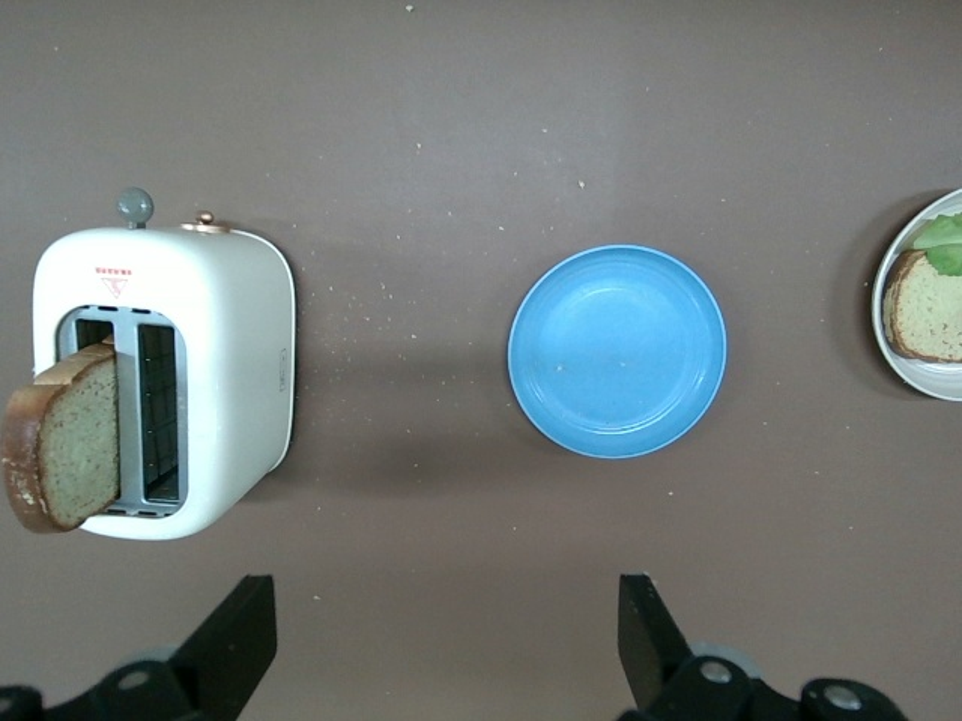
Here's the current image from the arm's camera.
Q: Edge to edge, how wide is the blue plate at [617, 346]?
A: 3.8 in B: 7.8 in
A: B: 7.8 in
Q: What's the as-the-crow-flies distance from the tan bread slice at [57, 446] to the blue plate at [617, 346]?
A: 17.1 in B: 25.4 in
A: A: 17.1 in
